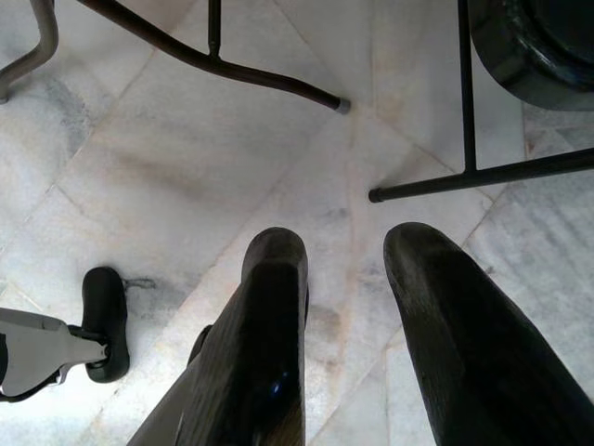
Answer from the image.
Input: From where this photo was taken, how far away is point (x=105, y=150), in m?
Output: about 0.649 meters
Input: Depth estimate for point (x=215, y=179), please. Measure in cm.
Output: about 64.0 centimeters
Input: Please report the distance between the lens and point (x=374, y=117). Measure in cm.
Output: about 63.7 centimeters
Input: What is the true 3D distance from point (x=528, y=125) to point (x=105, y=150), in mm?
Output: about 730 millimeters
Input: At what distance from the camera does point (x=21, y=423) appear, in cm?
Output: about 64.3 centimeters
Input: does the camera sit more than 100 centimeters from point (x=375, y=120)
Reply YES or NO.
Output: NO
